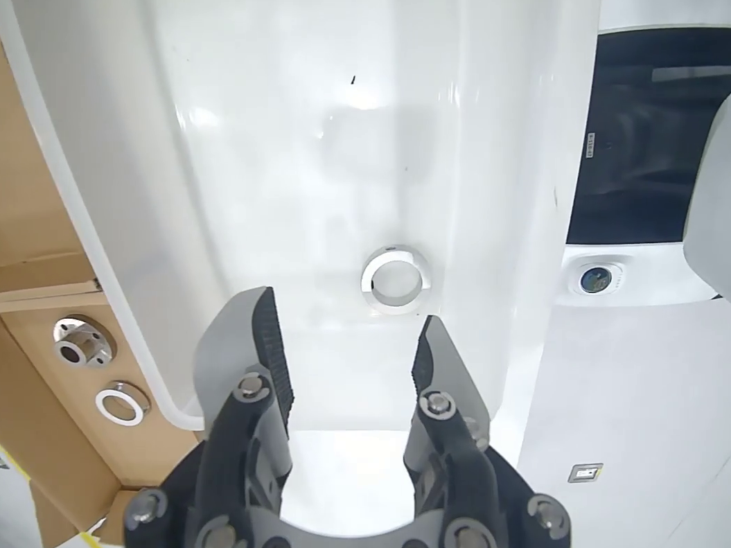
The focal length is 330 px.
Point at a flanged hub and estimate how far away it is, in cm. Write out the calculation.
Pixel: (80, 348)
Edge pixels: (82, 366), (86, 320)
Apparent size = √((86 - 82)² + (366 - 320)²) = 46 px
True size ≈ 4.1 cm
Depth = focal length × true size / apparent size = 330 × 4.1 / 46 = 29.4 cm
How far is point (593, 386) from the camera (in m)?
1.145
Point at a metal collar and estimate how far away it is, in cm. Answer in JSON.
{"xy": [394, 281], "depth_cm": 24.2}
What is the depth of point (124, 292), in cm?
16.5
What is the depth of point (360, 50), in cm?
17.9
